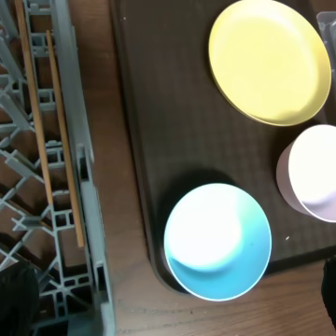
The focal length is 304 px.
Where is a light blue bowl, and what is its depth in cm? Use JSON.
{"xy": [218, 242], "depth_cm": 36.0}
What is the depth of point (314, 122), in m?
0.428
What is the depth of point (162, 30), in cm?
39.2
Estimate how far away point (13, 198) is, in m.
0.315
